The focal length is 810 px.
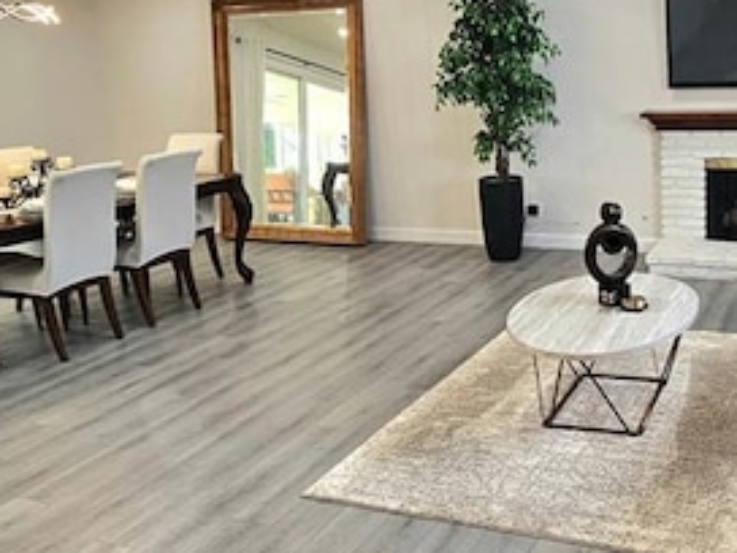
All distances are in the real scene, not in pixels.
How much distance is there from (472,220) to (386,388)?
3.13 meters

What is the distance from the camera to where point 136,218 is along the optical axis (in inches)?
205

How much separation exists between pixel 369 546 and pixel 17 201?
11.3 ft

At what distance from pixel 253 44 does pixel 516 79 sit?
2.74 metres

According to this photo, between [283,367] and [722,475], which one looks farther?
[283,367]

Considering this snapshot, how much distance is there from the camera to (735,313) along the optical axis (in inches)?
169

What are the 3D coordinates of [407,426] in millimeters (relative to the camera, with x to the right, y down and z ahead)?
(187, 611, 3385)

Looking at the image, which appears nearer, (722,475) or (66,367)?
(722,475)

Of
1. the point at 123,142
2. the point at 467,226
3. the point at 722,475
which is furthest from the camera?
the point at 123,142

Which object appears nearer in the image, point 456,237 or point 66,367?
point 66,367

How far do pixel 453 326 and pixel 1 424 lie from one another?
2.16m

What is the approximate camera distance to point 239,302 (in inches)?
221

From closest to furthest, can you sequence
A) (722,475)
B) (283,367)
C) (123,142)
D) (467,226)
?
1. (722,475)
2. (283,367)
3. (467,226)
4. (123,142)

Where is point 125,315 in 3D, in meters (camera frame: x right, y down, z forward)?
(-1.42, 0.23, 5.49)

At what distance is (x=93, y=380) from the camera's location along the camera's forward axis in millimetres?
4382

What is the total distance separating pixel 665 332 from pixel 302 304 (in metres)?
2.94

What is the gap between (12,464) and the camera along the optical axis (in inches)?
140

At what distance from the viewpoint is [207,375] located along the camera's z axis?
4.28 metres

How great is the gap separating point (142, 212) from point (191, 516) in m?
2.56

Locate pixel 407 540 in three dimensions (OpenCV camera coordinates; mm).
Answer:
(145, 825, 2615)

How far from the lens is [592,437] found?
3.06 m

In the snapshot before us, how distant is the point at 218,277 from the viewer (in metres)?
6.32

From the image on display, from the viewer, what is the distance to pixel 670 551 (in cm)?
231
